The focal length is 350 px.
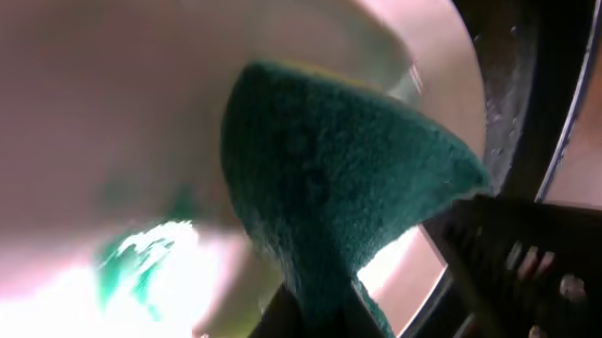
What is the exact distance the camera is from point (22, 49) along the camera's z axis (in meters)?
0.065

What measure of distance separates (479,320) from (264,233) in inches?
3.54

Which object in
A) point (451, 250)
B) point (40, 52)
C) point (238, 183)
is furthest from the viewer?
point (451, 250)

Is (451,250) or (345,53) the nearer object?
(345,53)

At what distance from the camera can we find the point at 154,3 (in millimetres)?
72

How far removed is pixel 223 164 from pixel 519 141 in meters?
0.161

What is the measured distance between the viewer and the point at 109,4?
6.9 centimetres

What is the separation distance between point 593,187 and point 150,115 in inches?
15.52

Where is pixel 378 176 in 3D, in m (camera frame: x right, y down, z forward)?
(0.018, 0.002, 0.083)

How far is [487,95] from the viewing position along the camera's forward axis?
0.496 feet

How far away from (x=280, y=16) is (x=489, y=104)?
0.374ft

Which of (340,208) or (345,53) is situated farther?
(345,53)

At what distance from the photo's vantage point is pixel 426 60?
0.392ft

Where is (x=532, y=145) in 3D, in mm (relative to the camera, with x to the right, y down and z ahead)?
(122, -12, 179)

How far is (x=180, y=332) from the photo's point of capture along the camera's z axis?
11.3 centimetres

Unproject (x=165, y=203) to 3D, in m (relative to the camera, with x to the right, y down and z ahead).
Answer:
(-0.034, 0.009, 0.089)

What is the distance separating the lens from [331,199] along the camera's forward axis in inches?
3.06

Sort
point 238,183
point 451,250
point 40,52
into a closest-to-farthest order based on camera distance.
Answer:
point 40,52 < point 238,183 < point 451,250

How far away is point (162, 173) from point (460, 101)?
11.7 cm

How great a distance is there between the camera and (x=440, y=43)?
0.395 feet

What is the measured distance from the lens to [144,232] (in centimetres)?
9.0

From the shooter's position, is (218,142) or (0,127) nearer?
(0,127)
